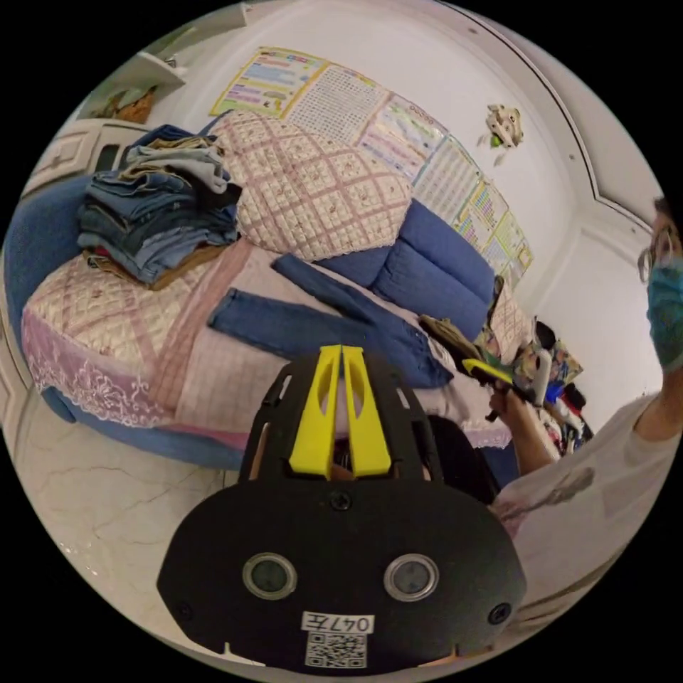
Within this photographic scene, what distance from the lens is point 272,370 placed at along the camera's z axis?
34.3 centimetres

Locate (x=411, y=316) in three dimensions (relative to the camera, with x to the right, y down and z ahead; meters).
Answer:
(0.365, -0.177, 1.058)

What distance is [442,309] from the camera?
1141mm

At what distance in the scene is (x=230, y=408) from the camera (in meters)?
0.254

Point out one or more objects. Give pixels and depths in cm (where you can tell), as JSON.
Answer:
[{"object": "pale marble floor", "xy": [106, 498]}, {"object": "blue jeans", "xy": [334, 324], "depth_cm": 53.7}, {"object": "pink quilted sofa cover", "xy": [213, 356], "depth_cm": 29.5}, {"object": "pink checked cushion", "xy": [317, 188], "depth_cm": 67.2}]

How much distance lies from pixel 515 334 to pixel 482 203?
1318 mm

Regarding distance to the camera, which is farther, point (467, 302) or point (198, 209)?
point (467, 302)

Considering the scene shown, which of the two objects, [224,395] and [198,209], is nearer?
[224,395]

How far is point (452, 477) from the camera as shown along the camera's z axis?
1.167 feet

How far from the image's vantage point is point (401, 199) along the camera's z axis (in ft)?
2.692

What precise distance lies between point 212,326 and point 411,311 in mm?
1027

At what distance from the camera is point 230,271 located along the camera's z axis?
0.506 metres

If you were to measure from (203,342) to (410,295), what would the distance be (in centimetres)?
99.6

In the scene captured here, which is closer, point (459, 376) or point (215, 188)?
point (215, 188)

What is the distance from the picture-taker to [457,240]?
105.2 centimetres

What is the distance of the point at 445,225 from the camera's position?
100.2cm

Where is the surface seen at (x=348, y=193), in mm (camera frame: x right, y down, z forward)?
(17, -674, 720)

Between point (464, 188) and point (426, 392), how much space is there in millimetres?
1674
